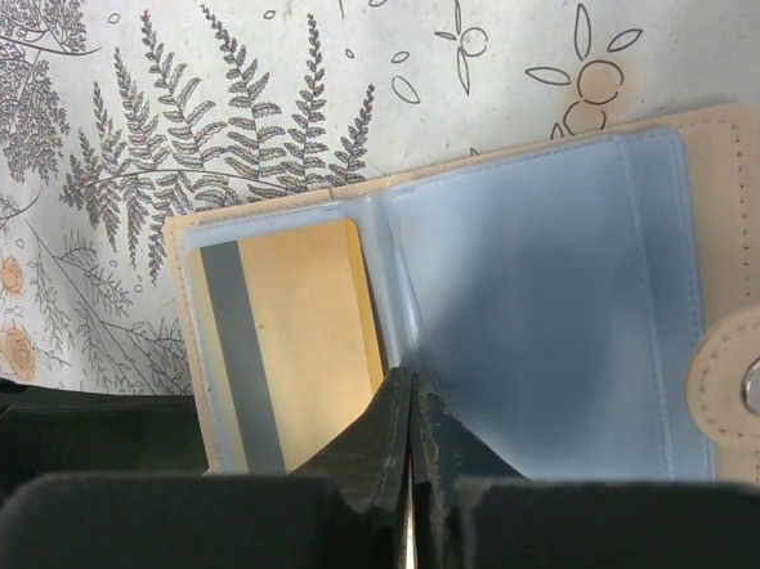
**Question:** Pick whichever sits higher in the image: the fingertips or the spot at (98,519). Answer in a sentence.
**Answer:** The fingertips are higher in the image.

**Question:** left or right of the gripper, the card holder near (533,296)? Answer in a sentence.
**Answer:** I'm going with right.

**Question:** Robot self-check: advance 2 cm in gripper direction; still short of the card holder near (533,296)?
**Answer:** no

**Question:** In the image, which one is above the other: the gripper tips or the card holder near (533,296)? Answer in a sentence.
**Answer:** The card holder near (533,296) appears above the gripper tips in the image.

